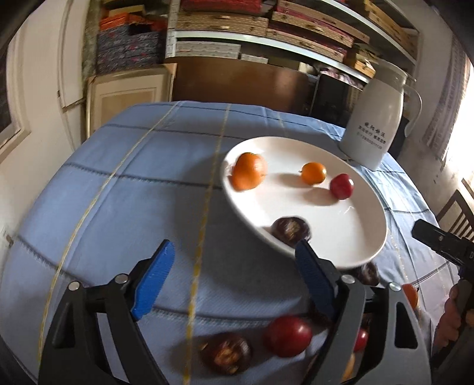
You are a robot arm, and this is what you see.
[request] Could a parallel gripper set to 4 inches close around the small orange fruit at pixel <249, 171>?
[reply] Yes
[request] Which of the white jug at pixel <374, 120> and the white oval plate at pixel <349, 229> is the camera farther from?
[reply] The white jug is deeper.
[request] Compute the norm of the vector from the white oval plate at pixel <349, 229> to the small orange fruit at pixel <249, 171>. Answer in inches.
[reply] Somewhere around 6.5 inches.
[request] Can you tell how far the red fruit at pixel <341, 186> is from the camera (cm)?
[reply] Approximately 23.7 centimetres.
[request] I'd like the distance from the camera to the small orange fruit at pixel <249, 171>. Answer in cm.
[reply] Close to 20.8 centimetres.
